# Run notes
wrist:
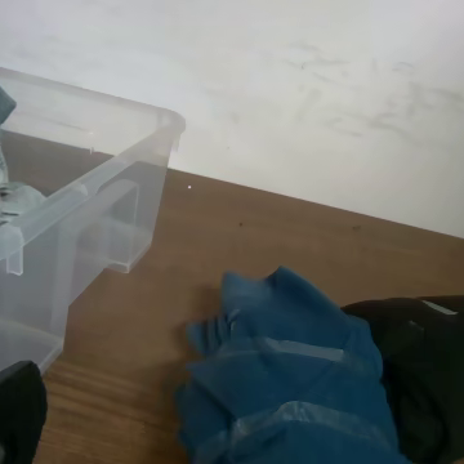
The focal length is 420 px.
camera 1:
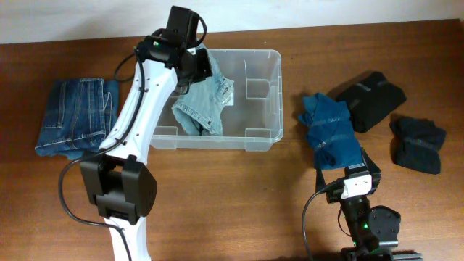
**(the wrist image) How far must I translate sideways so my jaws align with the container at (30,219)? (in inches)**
To be in line with the container at (30,219), the fingertips should slide 4 inches left.

